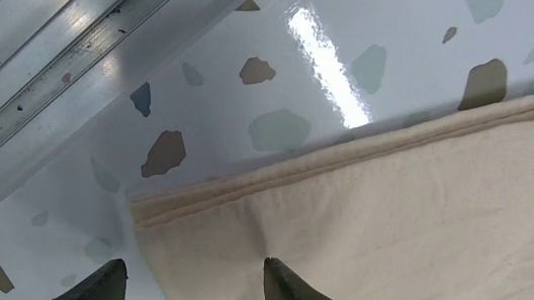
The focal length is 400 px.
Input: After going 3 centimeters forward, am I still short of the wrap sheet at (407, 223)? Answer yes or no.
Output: no
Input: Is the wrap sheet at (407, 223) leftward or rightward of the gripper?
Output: Looks like right.
